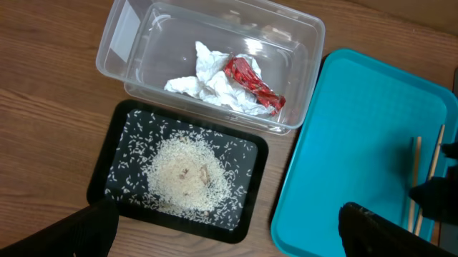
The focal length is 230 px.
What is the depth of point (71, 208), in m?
0.40
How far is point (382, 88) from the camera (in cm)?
47.7
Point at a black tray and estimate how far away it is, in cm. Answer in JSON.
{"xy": [217, 231], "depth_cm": 41.8}
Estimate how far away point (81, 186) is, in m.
0.41
